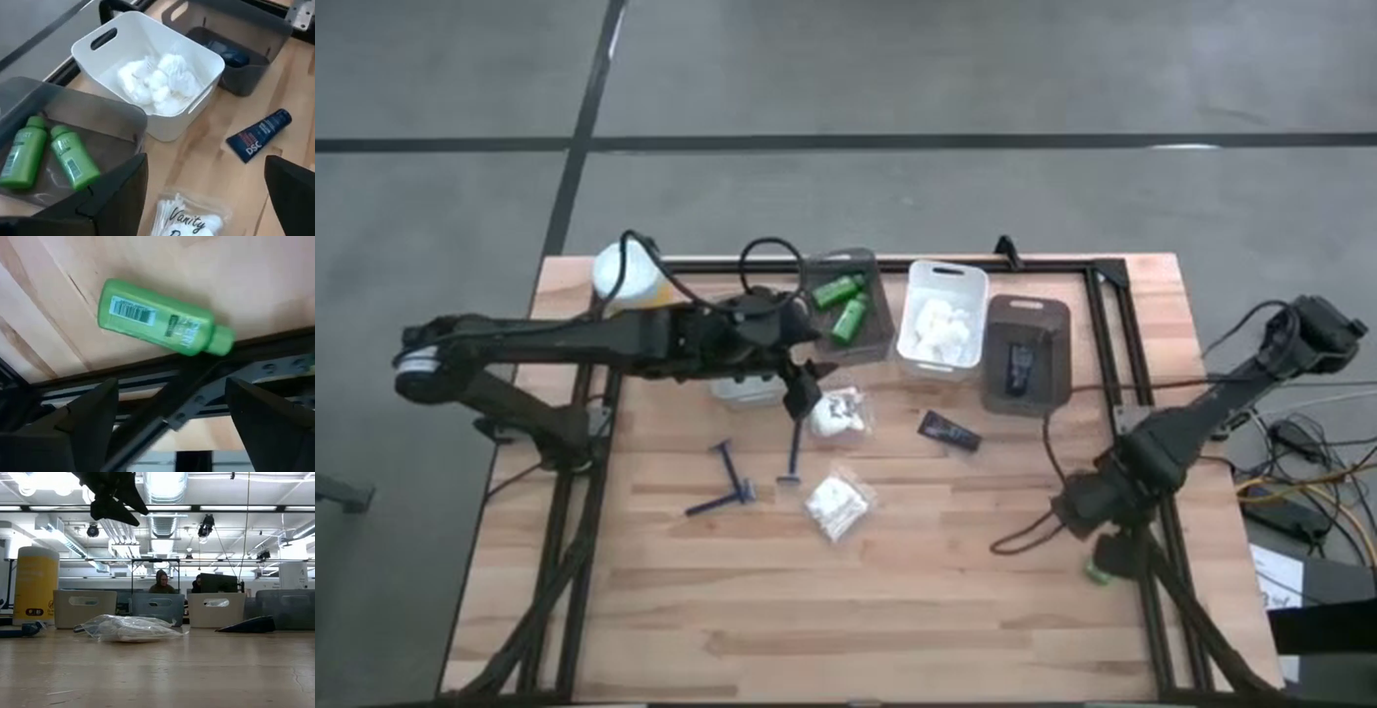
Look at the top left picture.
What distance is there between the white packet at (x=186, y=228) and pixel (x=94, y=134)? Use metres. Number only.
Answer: 0.188
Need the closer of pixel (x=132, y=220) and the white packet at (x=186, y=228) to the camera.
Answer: pixel (x=132, y=220)
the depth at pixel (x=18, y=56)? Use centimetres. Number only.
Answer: 165.4
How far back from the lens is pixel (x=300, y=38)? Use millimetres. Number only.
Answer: 507
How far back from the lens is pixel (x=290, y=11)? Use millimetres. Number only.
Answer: 525
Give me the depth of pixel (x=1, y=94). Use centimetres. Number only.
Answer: 34.3
